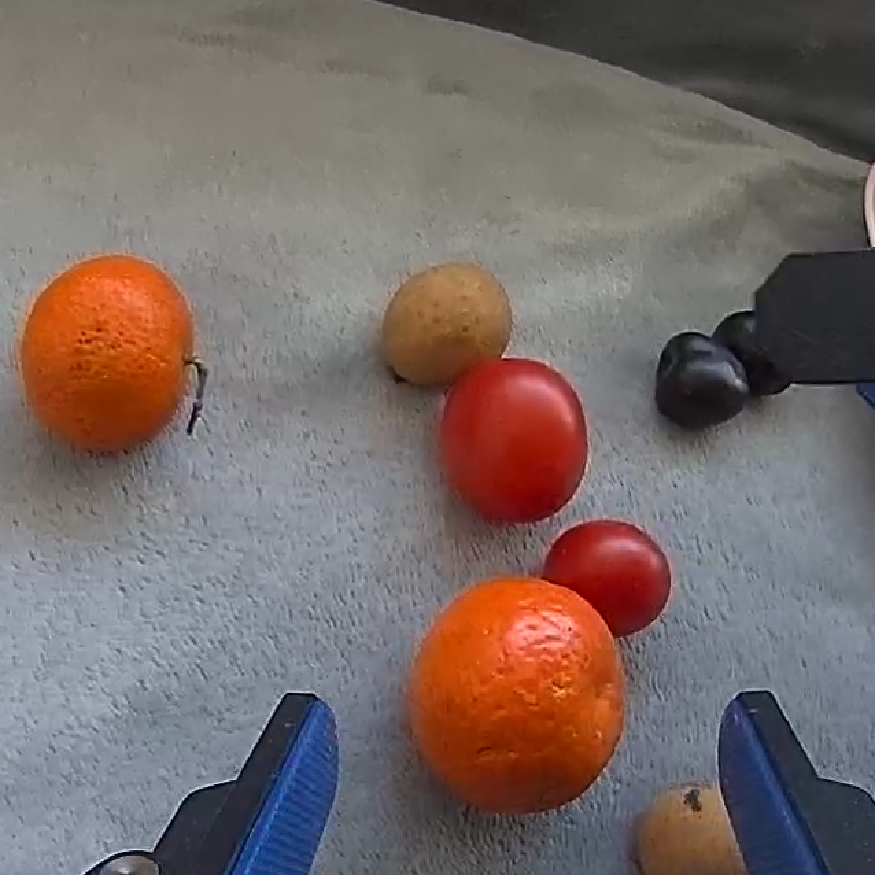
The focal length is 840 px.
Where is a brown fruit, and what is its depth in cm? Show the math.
Location: (446, 320)
Opposite edges: (383, 353), (503, 290)
Span in the image = √((503 - 383)² + (353 - 290)²) = 136 px
Real span ≈ 2.9 cm
Distance from the camera = focal length · real span / span in the image = 840 · 2.9 / 136 = 17.9 cm
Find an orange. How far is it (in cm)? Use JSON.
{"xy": [514, 672], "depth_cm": 13.0}
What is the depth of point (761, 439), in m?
0.220
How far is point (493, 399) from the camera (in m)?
0.164
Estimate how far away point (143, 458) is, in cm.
15.4
